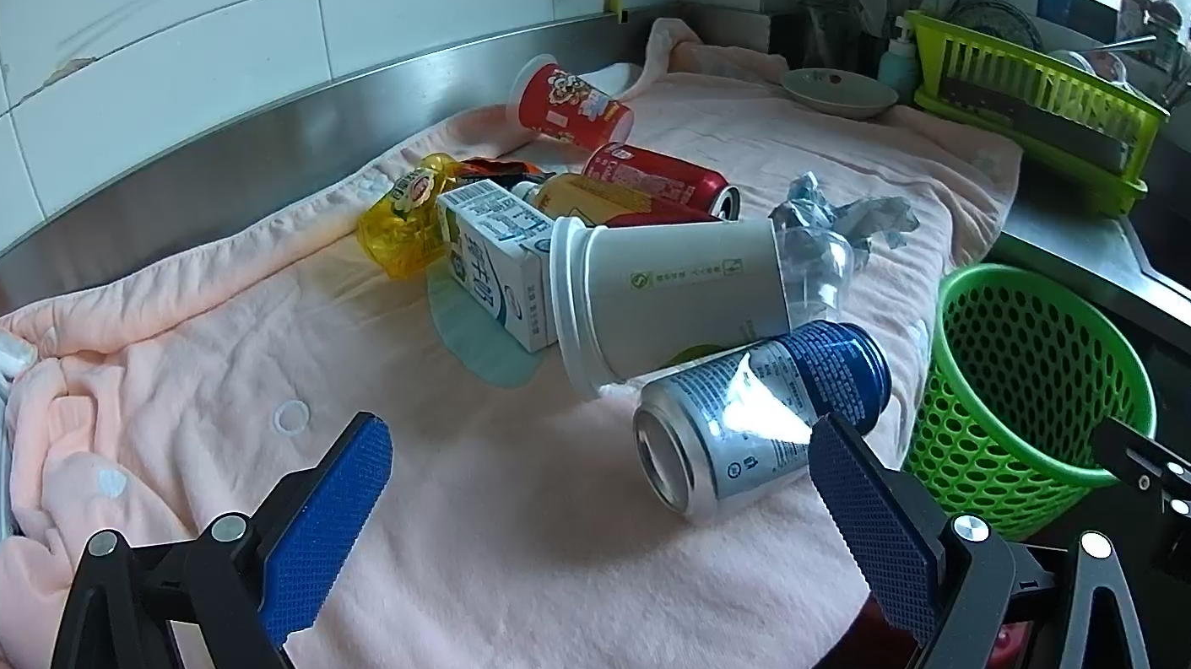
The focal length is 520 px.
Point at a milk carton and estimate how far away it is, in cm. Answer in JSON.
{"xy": [500, 267], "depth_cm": 28.5}
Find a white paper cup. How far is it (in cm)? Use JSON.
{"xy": [664, 300], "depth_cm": 21.5}
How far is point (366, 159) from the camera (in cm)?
49.1
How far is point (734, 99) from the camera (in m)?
0.68
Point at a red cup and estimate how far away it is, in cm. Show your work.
Pixel: (571, 106)
Endpoints: (552, 139), (588, 82)
Size in the image = sqrt((588 - 552)^2 + (139 - 82)^2) = 67 px
Physical size: about 6.9 cm
Depth = focal length * physical size / size in the image = 520 * 6.9 / 67 = 53.6 cm
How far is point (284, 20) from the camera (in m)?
0.38
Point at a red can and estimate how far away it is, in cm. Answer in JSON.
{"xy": [660, 182], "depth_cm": 35.5}
